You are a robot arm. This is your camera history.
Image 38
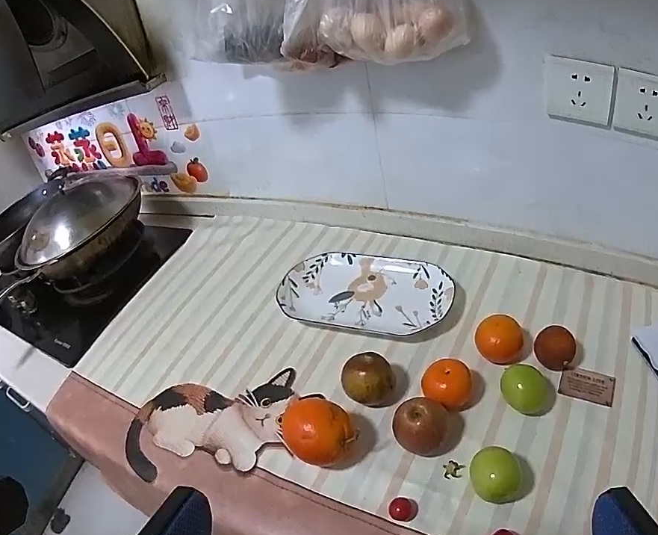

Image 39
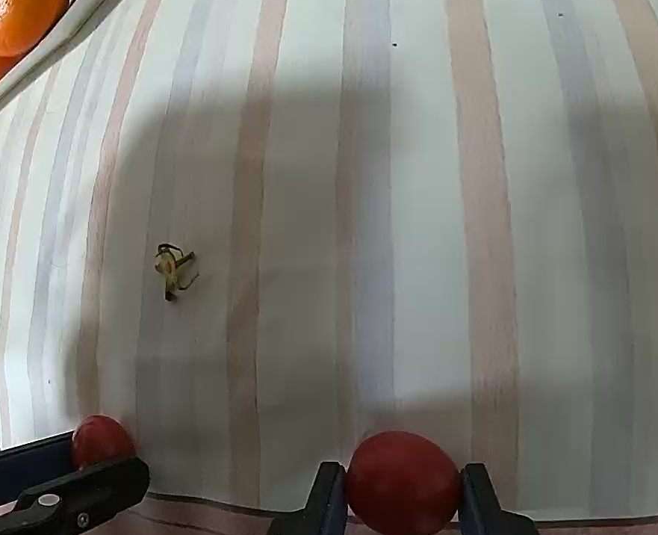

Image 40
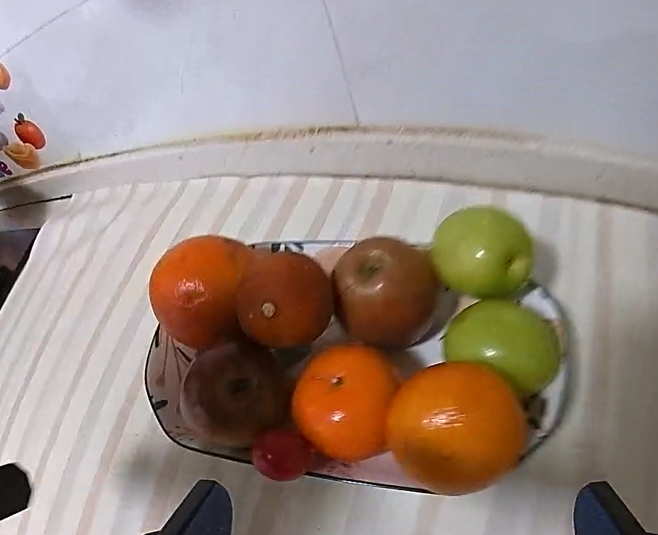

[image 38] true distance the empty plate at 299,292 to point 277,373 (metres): 0.149
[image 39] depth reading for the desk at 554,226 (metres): 0.121
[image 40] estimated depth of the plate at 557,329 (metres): 0.230
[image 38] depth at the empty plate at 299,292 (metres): 0.719
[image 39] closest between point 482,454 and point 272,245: point 482,454
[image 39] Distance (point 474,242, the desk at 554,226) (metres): 0.024
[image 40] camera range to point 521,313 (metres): 0.216
